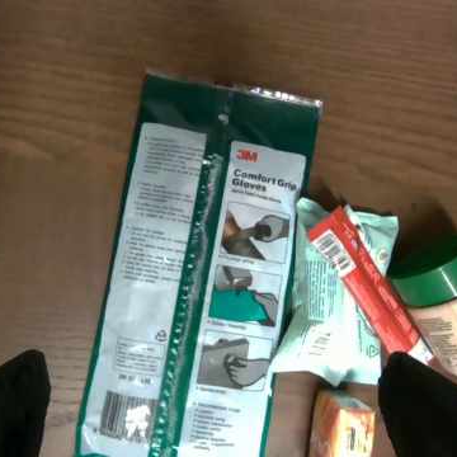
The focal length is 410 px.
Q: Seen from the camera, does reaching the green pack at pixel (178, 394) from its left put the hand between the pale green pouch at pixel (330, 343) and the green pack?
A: No.
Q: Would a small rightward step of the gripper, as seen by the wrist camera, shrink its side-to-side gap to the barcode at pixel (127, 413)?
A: No.
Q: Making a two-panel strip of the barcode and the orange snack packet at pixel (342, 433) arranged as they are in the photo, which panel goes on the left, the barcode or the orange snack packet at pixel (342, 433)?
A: The barcode.
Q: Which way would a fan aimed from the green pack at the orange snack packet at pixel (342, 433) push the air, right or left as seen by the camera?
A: Right.
